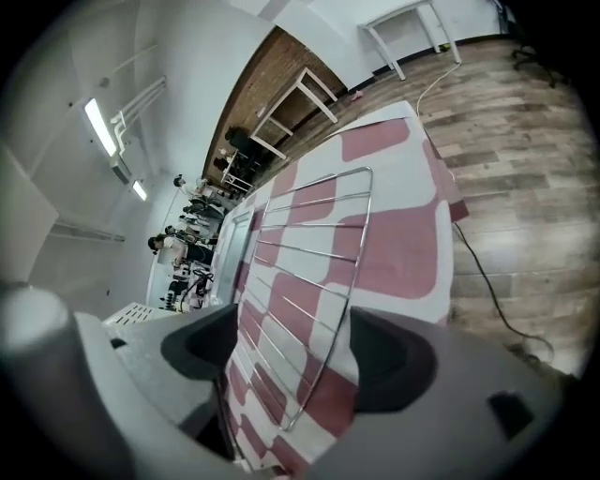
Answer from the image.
How far is point (389, 190) from where the picture was taken?
1) 17 cm 2) 10 cm
Answer: 2
Give an estimate of the distance between point (307, 358) and point (298, 343). [cm] Round it.
Answer: 2 cm
am i right that point (401, 194) is further from camera than point (233, 148)
1) Yes 2) No
Answer: 2
depth of point (298, 343)
1) 7 cm 2) 13 cm 3) 3 cm
Answer: 2
